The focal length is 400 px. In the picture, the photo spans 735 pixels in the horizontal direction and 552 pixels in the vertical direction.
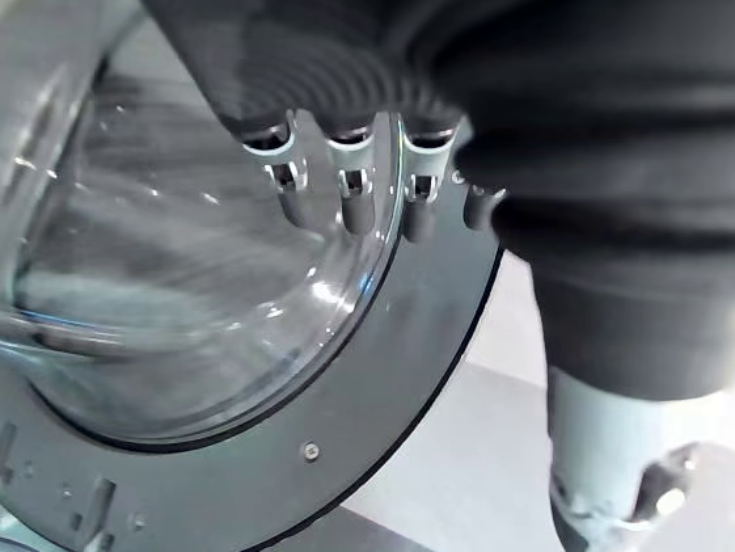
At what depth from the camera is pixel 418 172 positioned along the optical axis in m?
0.138

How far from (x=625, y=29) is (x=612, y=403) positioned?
4.7 cm

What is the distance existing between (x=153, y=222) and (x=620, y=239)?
173 millimetres

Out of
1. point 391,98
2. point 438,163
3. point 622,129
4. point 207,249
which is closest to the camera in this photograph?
point 622,129

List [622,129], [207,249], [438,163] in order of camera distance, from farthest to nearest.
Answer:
1. [207,249]
2. [438,163]
3. [622,129]

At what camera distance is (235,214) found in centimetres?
15.0

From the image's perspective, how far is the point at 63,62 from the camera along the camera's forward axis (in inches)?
7.90

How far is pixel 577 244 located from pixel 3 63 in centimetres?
24.3

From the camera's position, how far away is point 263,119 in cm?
9.3

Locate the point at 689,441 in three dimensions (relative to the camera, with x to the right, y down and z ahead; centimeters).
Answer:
(5.1, 2.6, 5.7)

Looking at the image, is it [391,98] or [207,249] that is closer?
[391,98]

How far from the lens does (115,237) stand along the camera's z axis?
0.662 ft

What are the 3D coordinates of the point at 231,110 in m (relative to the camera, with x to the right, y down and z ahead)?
(-0.028, -0.034, 0.087)

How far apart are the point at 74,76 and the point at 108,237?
0.255 feet

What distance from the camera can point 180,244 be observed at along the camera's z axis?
0.636 ft

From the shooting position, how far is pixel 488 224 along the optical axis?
14.8cm

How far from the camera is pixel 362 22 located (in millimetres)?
51

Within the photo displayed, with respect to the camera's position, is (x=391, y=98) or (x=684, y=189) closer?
(x=684, y=189)

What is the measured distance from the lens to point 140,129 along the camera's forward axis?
0.151 meters

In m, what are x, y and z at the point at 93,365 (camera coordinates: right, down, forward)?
(-0.129, 0.043, 0.195)

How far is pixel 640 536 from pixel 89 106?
0.649 feet

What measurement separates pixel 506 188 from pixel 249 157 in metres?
0.110

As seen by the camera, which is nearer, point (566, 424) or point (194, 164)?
point (566, 424)
